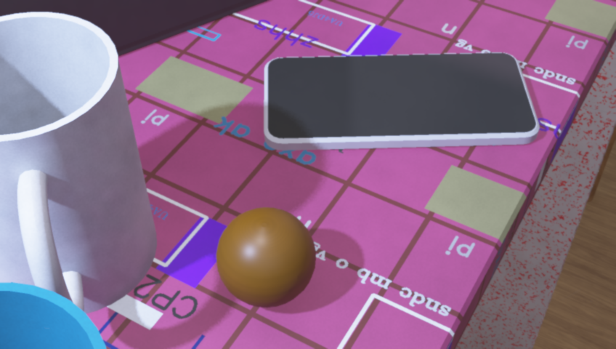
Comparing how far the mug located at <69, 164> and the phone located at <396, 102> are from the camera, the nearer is the mug.
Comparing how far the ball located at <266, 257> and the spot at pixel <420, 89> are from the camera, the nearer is the ball located at <266, 257>.
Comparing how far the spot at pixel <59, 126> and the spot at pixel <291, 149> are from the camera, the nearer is the spot at pixel <59, 126>.
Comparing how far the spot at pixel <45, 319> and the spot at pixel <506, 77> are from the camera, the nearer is the spot at pixel <45, 319>.
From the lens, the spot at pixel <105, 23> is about 17.9 in away.
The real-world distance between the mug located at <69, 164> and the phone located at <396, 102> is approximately 7.8 in.
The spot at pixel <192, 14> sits 19.1 in from the camera.
